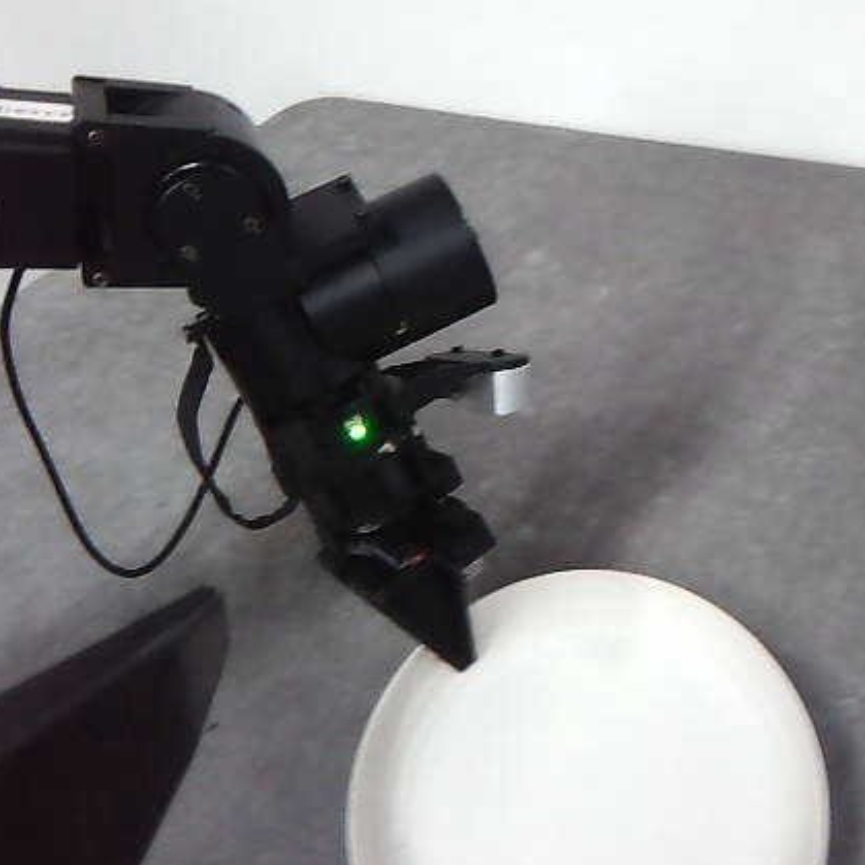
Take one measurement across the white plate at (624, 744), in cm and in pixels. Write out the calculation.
True span: about 20.9 cm
Edges: (366, 729), (812, 729)
Apparent span = 812 - 366 = 446 px
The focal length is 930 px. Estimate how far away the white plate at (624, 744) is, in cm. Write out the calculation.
Depth = focal length * true span / apparent span = 930 * 20.9 / 446 = 43.6 cm
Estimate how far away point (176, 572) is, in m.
0.57
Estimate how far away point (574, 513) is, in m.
0.56
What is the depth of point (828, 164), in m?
0.81
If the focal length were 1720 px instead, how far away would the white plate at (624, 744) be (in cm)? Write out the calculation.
Depth = focal length * true span / apparent span = 1720 * 20.9 / 446 = 80.6 cm
